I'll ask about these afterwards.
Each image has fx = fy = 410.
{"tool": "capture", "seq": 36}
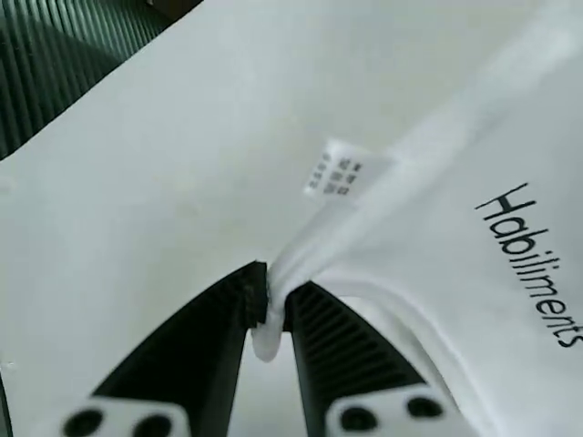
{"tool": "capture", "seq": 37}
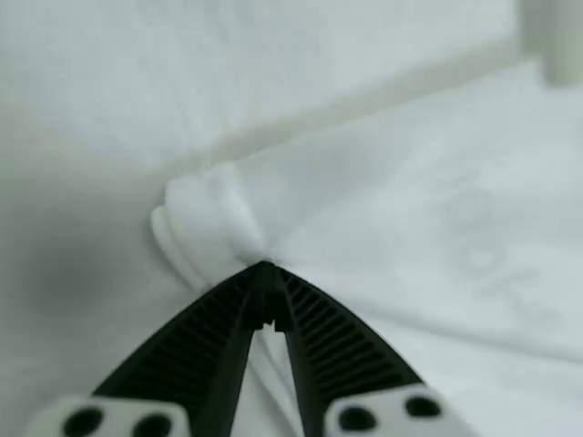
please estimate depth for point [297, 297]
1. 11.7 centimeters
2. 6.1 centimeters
1
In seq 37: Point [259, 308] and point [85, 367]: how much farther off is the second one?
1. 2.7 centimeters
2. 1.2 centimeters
1
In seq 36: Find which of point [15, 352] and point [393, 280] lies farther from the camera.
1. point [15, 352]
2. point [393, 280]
1
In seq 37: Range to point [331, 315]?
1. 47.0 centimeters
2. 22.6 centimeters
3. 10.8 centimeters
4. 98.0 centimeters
3
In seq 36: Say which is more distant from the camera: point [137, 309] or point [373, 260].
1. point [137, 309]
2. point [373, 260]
1
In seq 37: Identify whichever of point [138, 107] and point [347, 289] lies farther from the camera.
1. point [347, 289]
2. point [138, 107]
1
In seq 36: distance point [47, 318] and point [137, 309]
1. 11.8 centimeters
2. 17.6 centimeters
1
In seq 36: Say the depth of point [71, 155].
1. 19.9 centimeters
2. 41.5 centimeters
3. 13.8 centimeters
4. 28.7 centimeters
2
